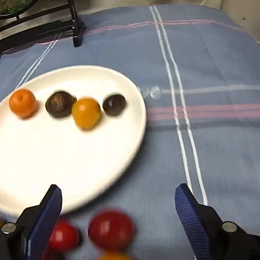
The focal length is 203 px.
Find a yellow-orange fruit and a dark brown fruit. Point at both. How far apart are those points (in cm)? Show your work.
Yellow-orange fruit: pixel (86, 113), depth ≈ 25.6 cm
Dark brown fruit: pixel (58, 104), depth ≈ 27.9 cm
Offset across the image ≈ 4.7 cm
Depth offset = 27.9 − 25.6 = 2.3 cm
Distance = √(offset across the image² + depth offset²) = √(4.7² + 2.3²) = 5.2 cm
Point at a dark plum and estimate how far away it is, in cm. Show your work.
Pixel: (114, 103)
Opposite edges: (104, 111), (125, 98)
Size in pixels = √((125 − 104)² + (111 − 98)²) = 25 px
Physical size ≈ 3.3 cm
Distance = focal length × physical size / size in pixels = 203 × 3.3 / 25 = 26.8 cm
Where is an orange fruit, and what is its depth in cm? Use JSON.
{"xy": [22, 103], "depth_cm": 28.8}
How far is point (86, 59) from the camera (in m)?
0.409
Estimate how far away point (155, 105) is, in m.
0.281
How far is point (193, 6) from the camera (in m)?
0.532
